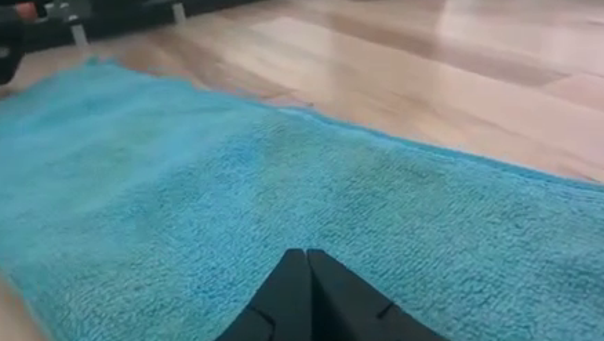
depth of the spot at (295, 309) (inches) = 2.8
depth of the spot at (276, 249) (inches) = 5.6
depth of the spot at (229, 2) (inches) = 17.9
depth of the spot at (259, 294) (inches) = 3.1
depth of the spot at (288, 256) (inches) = 3.9
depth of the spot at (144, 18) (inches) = 16.8
